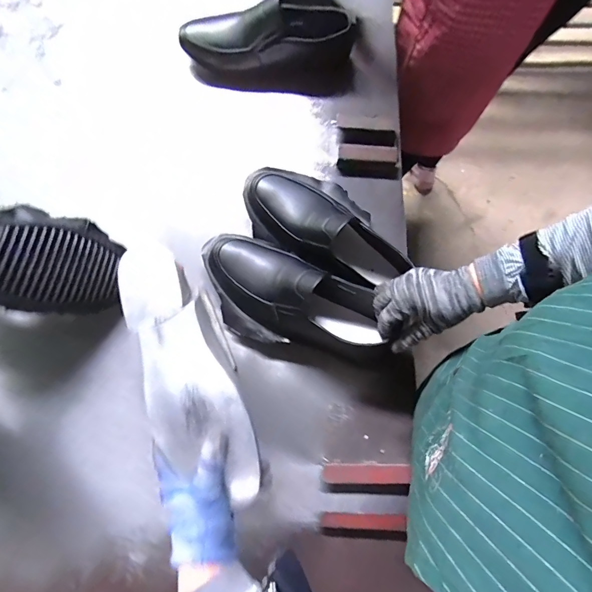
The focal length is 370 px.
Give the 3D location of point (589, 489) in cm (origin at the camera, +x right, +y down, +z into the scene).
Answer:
(13.3, 8.8, 16.7)

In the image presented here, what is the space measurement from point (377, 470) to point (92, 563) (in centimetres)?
40.8

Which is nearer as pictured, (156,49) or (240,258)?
(240,258)

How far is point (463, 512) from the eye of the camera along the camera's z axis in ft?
0.72

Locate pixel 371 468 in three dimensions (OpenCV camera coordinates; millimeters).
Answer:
(105, 239, 510)

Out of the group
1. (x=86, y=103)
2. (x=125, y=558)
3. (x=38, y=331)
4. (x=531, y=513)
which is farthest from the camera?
(x=86, y=103)

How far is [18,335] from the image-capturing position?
1.809 ft

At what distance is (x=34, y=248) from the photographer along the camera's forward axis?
0.46 metres

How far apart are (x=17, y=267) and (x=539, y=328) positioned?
0.55 m

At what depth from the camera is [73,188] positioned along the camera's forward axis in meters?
0.63

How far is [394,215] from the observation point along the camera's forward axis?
2.060 feet

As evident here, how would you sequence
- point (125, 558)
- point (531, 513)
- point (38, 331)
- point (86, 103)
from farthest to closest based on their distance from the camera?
1. point (86, 103)
2. point (38, 331)
3. point (125, 558)
4. point (531, 513)

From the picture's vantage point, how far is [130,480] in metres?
0.52

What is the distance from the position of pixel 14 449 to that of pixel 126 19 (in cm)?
76.2

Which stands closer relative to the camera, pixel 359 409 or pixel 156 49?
pixel 359 409

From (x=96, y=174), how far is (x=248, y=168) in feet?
0.87

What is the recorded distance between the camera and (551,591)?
165 mm

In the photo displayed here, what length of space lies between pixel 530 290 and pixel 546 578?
0.29 meters

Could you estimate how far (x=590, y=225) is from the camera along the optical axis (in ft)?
1.16

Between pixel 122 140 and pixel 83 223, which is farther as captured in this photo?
pixel 122 140

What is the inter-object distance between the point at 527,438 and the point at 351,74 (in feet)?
2.28

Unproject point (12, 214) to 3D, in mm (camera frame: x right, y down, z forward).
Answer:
(-352, -101, 457)

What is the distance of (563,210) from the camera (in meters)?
1.43
